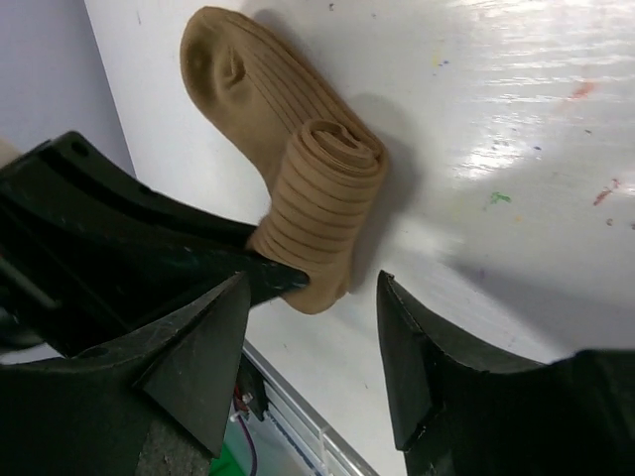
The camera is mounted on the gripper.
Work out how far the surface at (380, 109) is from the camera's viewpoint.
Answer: roughly 6.2 in
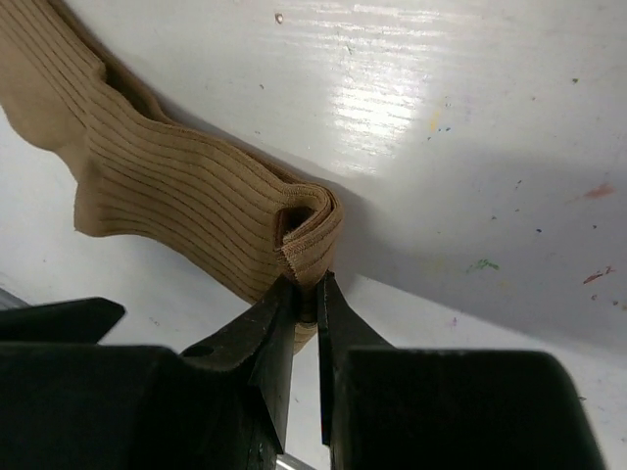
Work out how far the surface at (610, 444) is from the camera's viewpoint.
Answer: roughly 5.6 in
